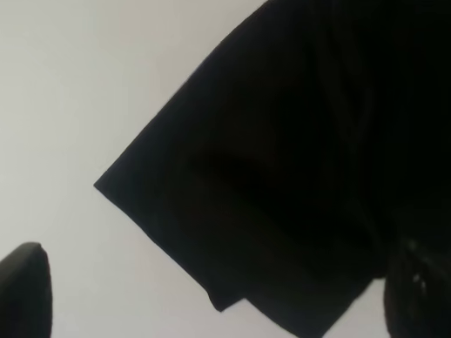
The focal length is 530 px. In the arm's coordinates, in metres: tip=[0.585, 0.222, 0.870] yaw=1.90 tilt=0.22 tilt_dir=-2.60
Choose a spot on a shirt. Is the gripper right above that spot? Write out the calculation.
Shirt: pixel (295, 156)
Where the gripper would land: (214, 141)
Gap right in the picture ≈ 0.039 m
Gap up in the picture ≈ -0.007 m
Picture right, in the arm's axes = (cos(yaw), sin(yaw)) = (cos(1.90), sin(1.90)) = (-0.323, 0.946)
Picture up, in the arm's axes = (-sin(yaw), cos(yaw)) = (-0.946, -0.323)
Move = gap right × picture right + gap up × picture up = 0.039 × (-0.323, 0.946) + (-0.007) × (-0.946, -0.323) = (-0.006, 0.039) m
New position = tip + move = (0.585, 0.222) + (-0.006, 0.039) = (0.579, 0.261) m
Distance to move = √((-0.006)² + 0.039²) = 0.039 m
Lined up (within 0.02 m)? 0.039 ≥ 0.02, so no
